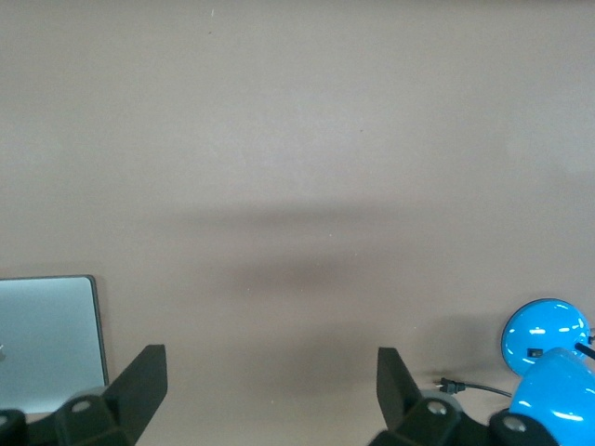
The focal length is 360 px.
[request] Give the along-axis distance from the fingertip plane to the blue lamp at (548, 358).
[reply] Looks like 18.8 centimeters.
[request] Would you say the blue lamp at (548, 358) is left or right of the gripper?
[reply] Pretty sure it's right.
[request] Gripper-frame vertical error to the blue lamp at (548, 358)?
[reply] Should be 10.0 centimeters down.
